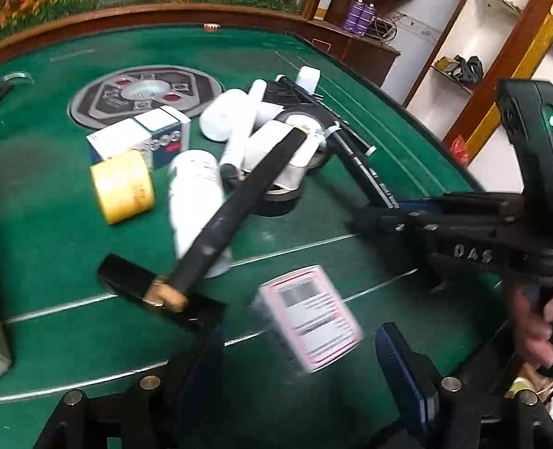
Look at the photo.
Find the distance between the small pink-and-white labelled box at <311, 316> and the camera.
Depth: 0.125 m.
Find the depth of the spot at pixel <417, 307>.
0.187 m from the camera.
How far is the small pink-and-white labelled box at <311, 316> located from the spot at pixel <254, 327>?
approx 0.042 m
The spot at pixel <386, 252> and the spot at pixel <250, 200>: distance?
Approximately 0.126 m.
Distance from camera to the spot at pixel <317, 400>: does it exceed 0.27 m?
No
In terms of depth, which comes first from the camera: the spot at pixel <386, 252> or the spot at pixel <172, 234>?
The spot at pixel <172, 234>, I think.
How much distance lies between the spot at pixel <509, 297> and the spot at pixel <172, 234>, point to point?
Estimated: 0.228 m.
